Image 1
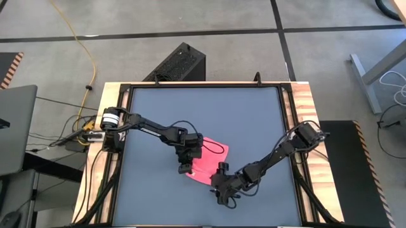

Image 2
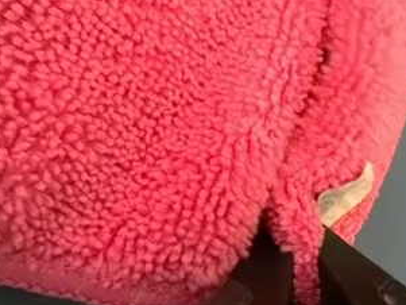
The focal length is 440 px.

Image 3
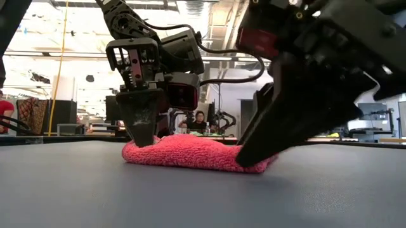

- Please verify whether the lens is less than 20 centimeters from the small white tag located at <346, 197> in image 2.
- Yes
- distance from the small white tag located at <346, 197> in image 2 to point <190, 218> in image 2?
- 3.9 centimeters
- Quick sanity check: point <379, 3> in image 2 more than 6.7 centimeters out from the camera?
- Yes
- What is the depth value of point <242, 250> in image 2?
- 8.9 centimeters
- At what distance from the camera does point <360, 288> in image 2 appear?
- 6.7 centimeters
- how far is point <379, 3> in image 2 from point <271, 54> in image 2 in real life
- 3.5 centimeters
